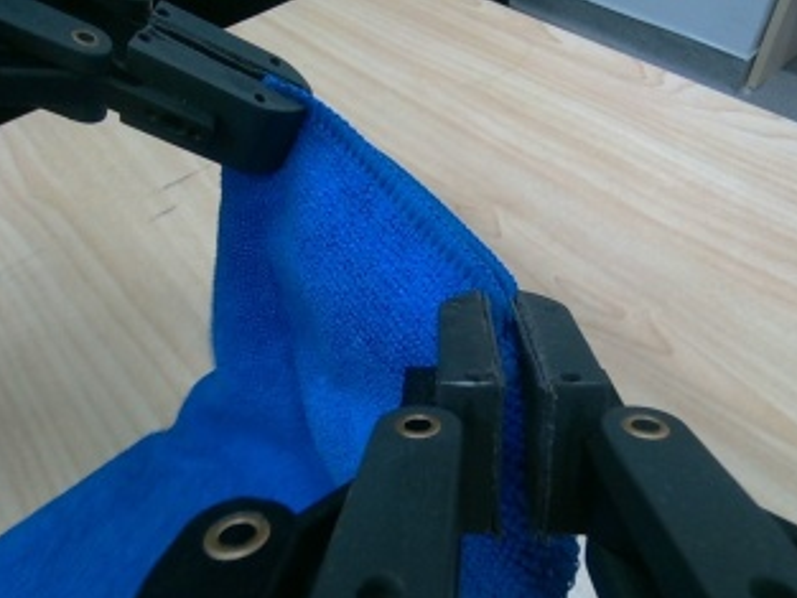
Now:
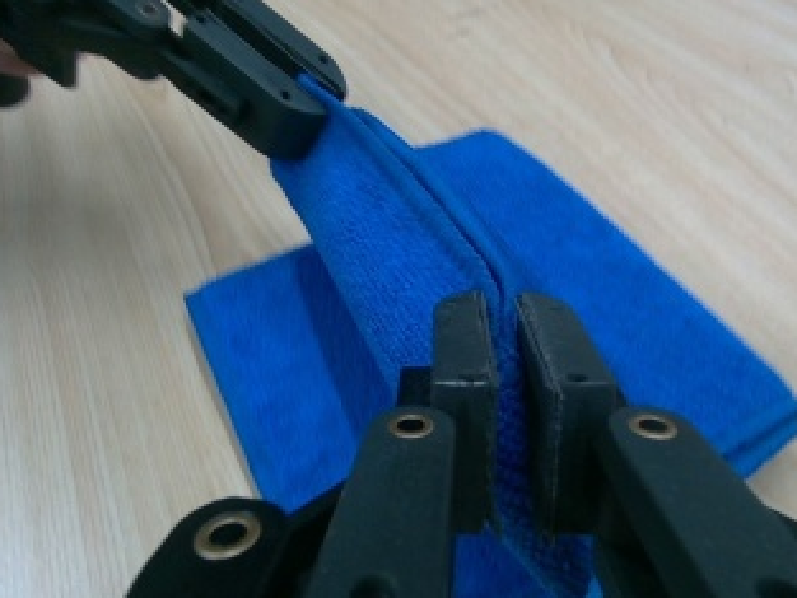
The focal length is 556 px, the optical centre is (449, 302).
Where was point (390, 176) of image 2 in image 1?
moved
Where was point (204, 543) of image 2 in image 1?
on the gripper
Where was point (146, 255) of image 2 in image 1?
out of view
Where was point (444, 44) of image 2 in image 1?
[142, 232]
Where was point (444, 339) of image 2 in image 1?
on the gripper
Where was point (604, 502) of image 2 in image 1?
on the gripper
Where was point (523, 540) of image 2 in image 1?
on the gripper
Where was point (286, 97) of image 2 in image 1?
moved
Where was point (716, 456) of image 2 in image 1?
on the gripper
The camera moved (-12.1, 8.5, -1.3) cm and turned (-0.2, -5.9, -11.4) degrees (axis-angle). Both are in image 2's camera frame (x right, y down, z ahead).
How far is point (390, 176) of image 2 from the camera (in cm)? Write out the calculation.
In image 1: it moved, so can't triangulate
Estimated depth ~ 13.2 cm
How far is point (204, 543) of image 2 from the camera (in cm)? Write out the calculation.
In image 1: it moves with the camera, so can't triangulate
Estimated depth ~ 5.4 cm
